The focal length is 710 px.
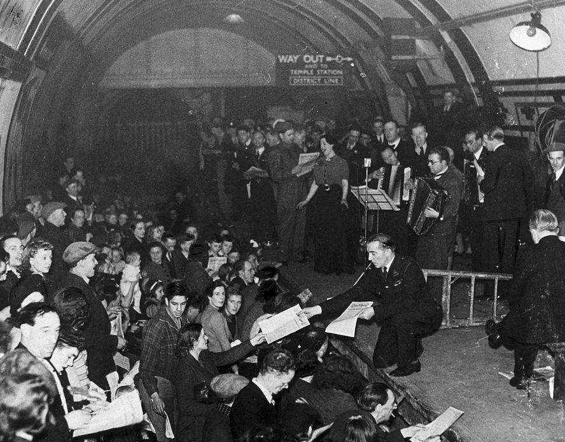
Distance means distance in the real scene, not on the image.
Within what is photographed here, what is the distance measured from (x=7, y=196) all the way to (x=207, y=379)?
172 inches

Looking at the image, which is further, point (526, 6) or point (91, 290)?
point (526, 6)

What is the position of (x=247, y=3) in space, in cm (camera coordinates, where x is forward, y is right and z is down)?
(1700, -84, -517)

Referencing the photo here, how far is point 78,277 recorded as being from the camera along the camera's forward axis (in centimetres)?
577

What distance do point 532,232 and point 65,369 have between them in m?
3.87

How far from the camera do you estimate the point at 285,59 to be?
55.1 feet

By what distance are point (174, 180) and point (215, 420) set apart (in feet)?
45.5

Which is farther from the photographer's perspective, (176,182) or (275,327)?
(176,182)

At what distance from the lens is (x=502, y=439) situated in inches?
210

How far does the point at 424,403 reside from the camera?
6.13 m

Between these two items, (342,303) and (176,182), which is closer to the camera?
(342,303)

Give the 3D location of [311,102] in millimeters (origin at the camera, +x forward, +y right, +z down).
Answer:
(18475, 750, -3079)

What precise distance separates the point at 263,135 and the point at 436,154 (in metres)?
3.90

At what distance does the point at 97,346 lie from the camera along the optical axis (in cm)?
554

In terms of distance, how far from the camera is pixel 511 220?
8367 millimetres

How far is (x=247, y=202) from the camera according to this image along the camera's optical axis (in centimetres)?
1205

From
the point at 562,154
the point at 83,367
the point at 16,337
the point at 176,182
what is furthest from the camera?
the point at 176,182

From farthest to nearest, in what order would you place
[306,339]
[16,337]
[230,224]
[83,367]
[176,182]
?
[176,182] > [230,224] > [306,339] > [83,367] > [16,337]

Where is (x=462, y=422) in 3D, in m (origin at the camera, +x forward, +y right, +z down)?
(5.68, 1.44, 1.61)

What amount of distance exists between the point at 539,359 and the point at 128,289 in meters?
4.04

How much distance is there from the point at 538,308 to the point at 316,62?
1168 centimetres

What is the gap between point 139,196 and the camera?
17286 millimetres

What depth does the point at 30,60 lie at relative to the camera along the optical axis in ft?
26.2
